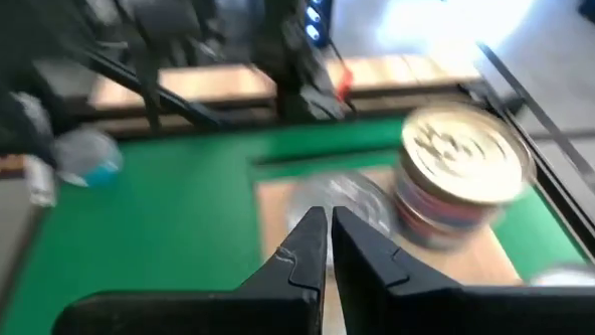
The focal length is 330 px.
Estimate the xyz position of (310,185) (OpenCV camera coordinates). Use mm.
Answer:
(10, 14, 249)

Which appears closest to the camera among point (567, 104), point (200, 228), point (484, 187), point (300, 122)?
point (484, 187)

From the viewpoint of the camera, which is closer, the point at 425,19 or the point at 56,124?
the point at 56,124

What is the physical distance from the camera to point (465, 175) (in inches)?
8.43

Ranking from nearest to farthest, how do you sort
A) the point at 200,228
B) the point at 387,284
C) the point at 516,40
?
1. the point at 387,284
2. the point at 200,228
3. the point at 516,40

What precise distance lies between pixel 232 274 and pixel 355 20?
2.736 metres

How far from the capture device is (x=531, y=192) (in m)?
0.491

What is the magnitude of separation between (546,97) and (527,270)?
2.208 meters

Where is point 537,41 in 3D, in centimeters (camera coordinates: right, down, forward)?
(188.8, -98.9, 252.5)

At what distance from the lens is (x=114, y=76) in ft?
1.484

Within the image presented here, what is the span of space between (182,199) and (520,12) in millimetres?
3490

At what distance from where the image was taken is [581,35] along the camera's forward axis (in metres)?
2.581

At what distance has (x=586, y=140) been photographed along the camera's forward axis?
1812mm

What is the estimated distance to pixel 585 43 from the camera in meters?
2.500

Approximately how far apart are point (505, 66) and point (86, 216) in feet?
8.788

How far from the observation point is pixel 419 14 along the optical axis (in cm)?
280.6

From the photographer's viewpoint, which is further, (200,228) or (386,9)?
(386,9)

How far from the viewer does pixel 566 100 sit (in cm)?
205.5

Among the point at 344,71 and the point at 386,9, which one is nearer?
the point at 344,71

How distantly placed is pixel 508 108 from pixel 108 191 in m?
0.686

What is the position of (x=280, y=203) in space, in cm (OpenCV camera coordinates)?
(-1.5, 3.3, 29.6)

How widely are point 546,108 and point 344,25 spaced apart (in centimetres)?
156.3

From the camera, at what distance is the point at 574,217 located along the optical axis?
0.452m
